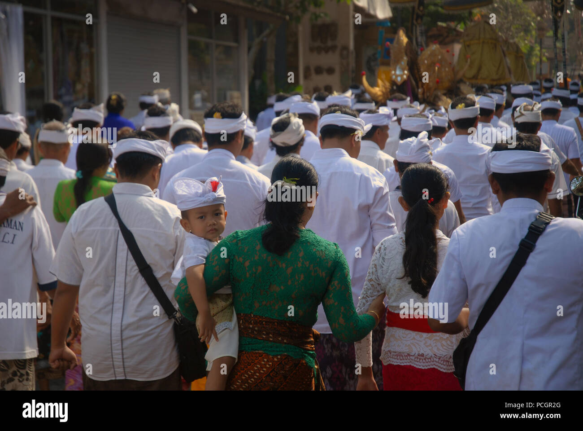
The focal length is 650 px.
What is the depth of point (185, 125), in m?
6.246
